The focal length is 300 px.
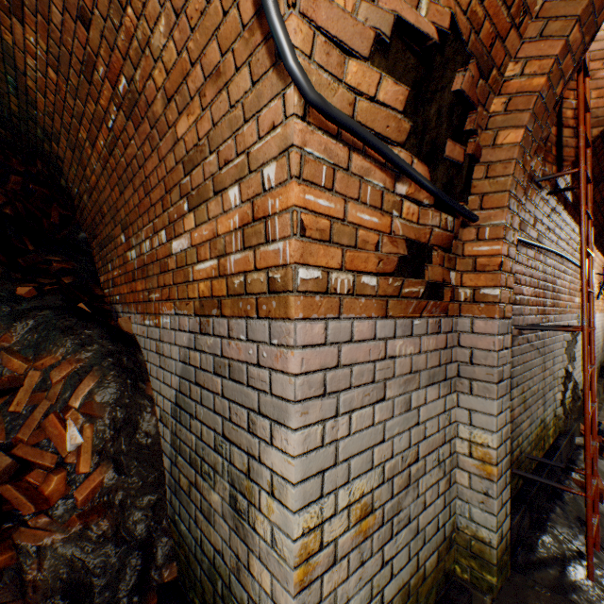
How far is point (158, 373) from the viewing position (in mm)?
2139

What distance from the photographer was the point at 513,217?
5.88ft

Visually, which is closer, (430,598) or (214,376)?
(214,376)

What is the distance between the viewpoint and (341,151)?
1.10m

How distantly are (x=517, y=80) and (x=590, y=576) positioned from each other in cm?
345

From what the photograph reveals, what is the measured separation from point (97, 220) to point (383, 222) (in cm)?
353

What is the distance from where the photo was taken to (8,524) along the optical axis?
5.25 ft

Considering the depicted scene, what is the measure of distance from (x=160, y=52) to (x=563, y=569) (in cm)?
423

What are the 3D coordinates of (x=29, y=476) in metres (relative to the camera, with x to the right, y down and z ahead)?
(-1.73, 1.11, 1.92)

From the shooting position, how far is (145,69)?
1609 millimetres

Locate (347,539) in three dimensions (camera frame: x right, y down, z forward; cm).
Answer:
(18, 94, 119)

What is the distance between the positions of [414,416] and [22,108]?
4.51 meters

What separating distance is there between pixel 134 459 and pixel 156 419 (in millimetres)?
283

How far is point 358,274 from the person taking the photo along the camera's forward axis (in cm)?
122

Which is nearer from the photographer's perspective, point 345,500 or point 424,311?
point 345,500

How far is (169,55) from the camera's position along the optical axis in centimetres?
143

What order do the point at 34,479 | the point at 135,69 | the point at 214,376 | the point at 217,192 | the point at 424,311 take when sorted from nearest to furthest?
the point at 217,192
the point at 214,376
the point at 424,311
the point at 135,69
the point at 34,479

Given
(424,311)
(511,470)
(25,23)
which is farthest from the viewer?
(511,470)

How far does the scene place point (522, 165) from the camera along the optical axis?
1.75 meters

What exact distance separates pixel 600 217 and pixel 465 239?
466 centimetres

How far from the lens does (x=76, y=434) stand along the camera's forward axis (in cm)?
200

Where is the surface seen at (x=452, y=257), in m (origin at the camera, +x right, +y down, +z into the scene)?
(0.89, -0.27, 1.79)
